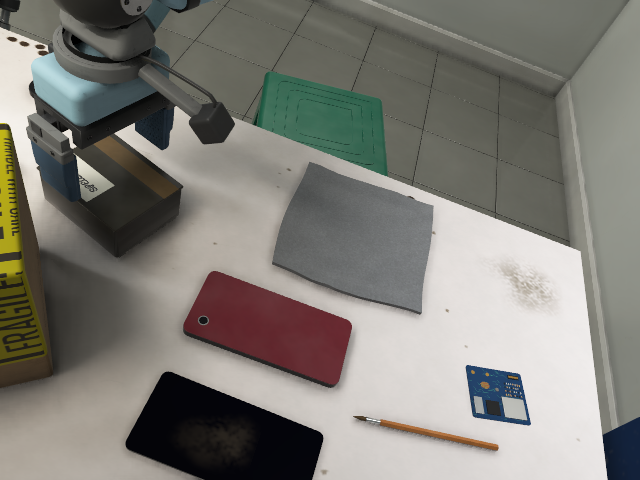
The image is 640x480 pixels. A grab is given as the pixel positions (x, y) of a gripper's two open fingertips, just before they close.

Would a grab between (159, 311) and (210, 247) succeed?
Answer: No

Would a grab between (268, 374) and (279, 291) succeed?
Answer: Yes

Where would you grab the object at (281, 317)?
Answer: [[255, 369], [284, 291]]

